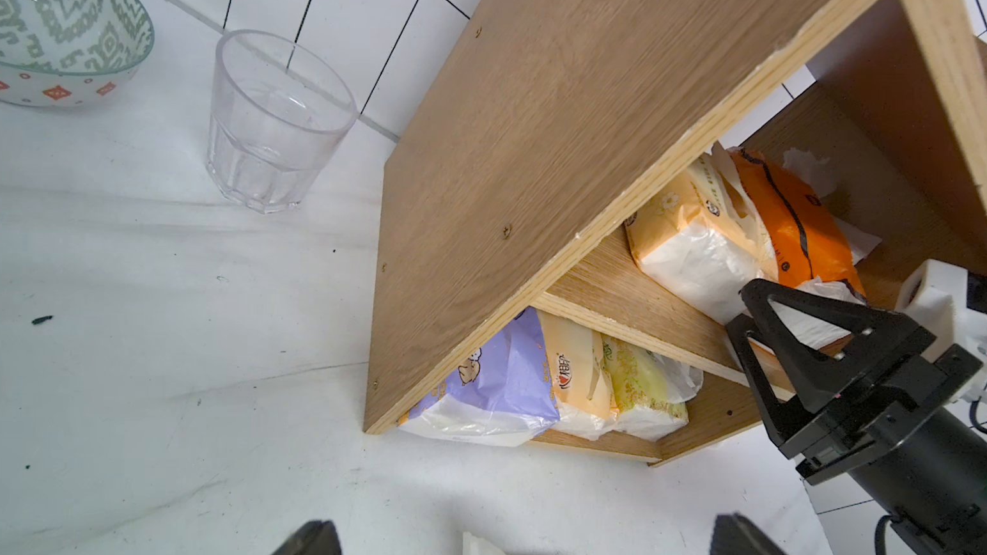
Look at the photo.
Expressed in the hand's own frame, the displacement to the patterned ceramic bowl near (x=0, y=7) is 30.4 cm to the left, 11.3 cm up and 23.8 cm forward.
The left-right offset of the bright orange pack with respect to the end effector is 21.8 cm to the right.
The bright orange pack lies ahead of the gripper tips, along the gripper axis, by 23.2 cm.
